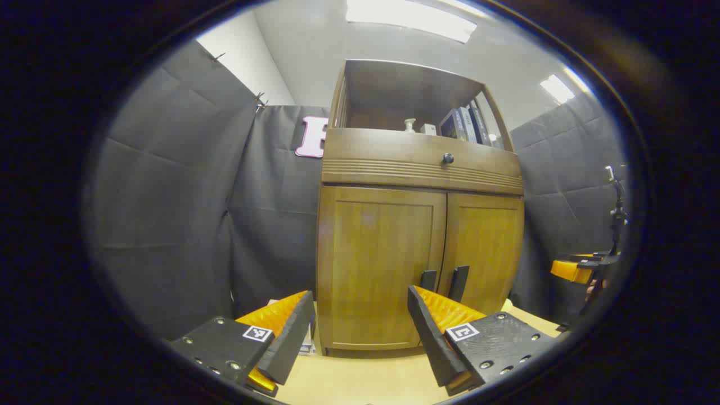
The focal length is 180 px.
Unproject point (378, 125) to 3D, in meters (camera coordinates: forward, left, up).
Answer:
(0.733, -0.085, 0.413)

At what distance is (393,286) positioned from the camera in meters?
0.311

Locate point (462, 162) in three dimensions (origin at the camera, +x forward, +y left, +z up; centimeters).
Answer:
(32.1, -21.4, 10.2)

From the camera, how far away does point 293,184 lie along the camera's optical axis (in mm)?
819

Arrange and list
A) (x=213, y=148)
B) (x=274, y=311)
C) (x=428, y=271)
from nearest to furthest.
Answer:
(x=274, y=311) → (x=428, y=271) → (x=213, y=148)

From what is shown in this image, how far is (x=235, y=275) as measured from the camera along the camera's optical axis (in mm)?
658

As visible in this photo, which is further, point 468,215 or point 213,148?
point 213,148

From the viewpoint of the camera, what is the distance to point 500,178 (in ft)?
1.034

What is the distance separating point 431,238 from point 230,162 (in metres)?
0.918

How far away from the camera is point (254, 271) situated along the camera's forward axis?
2.239ft

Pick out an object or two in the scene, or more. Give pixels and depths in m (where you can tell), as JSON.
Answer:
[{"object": "bench", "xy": [360, 377]}, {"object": "shoe cabinet", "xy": [419, 225], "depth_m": 0.317}]

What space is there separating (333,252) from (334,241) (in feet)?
0.074

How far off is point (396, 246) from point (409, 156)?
0.191m

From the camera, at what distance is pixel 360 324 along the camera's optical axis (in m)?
0.306

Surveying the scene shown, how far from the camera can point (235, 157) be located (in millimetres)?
724

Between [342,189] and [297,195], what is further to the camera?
[297,195]

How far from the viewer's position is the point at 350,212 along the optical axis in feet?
1.028

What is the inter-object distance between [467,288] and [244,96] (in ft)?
4.766
